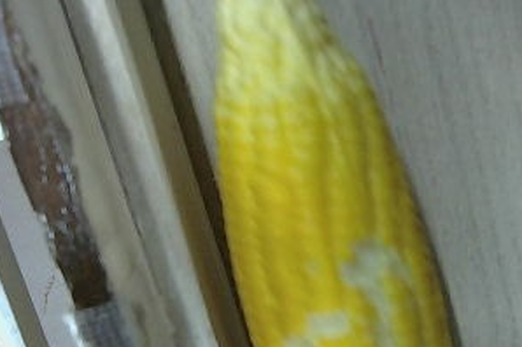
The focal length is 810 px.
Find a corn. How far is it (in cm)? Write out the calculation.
Pixel: (330, 246)
Endpoints: (244, 308), (433, 262)
Size in pixels = √((433 - 244)² + (308 - 262)²) = 195 px
Physical size ≈ 4.6 cm
Depth = focal length × physical size / size in pixels = 810 × 4.6 / 195 = 19.1 cm
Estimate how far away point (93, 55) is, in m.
0.168
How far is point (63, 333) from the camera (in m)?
0.359
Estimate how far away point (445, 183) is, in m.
0.200
